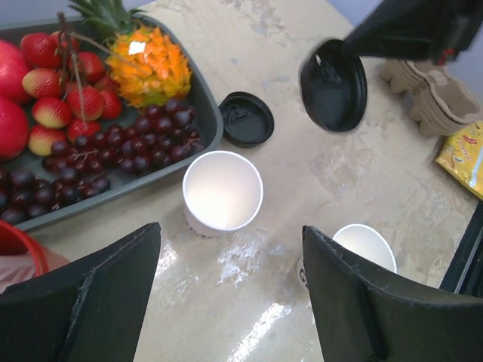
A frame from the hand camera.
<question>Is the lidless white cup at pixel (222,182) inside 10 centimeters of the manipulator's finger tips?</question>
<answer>No</answer>
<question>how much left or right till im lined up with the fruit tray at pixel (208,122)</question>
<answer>Estimate: 4.4 centimeters to the left.</answer>
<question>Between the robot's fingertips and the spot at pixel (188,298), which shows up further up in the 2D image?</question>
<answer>In the 2D image, the robot's fingertips appear further up.</answer>
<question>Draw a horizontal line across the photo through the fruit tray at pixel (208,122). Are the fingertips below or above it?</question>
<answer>The fingertips appear below the fruit tray at pixel (208,122) in the photo.</answer>
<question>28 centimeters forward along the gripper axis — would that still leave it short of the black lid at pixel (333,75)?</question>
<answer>No</answer>
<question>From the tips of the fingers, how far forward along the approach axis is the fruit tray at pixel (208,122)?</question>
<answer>26.4 centimeters in the pointing direction.</answer>
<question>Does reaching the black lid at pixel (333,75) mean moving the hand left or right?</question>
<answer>Right, no doubt.</answer>
